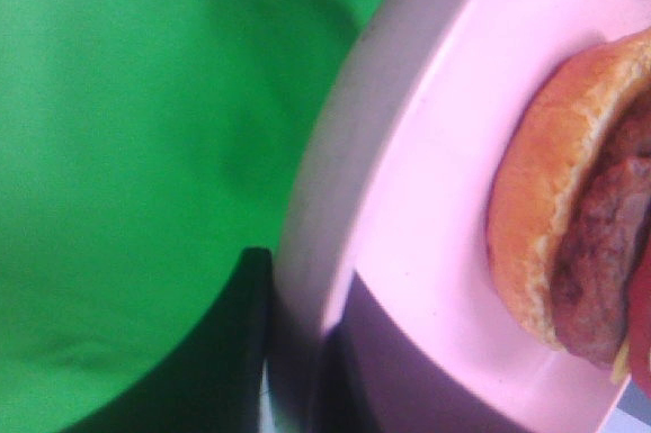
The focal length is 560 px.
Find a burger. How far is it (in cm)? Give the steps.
Pixel: (569, 204)
Edges: (568, 59), (568, 351)
Size in the image = 351 − 59 = 292 px
Real size ≈ 7.7 cm
Depth = focal length × real size ÷ size in the image = 560 × 7.7 ÷ 292 = 14.8 cm
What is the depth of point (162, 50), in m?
0.21
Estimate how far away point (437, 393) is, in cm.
7.0
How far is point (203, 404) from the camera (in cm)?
6.5
